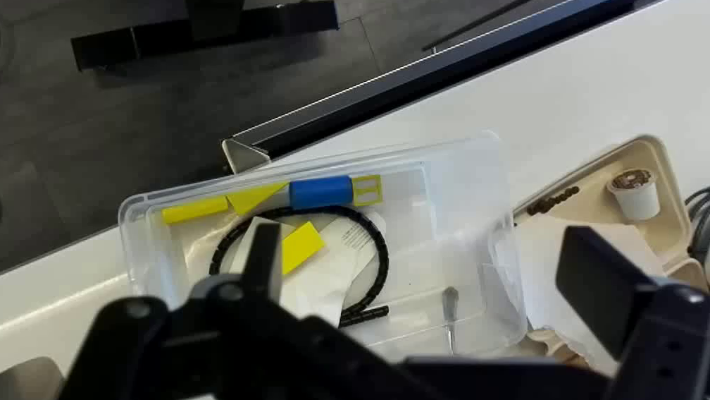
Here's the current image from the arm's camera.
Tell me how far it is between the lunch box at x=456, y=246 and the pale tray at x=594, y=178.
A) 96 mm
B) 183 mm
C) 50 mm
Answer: B
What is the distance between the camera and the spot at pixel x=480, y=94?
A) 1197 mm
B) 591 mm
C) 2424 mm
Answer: B
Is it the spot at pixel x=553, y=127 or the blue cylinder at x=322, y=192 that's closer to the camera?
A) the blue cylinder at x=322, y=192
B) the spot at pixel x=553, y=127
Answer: A
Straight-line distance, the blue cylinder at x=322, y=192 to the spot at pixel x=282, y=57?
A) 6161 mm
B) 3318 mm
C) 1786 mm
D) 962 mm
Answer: D
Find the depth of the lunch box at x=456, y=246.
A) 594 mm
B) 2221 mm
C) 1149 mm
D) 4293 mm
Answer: A
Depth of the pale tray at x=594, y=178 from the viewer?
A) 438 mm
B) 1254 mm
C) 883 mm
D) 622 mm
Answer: D
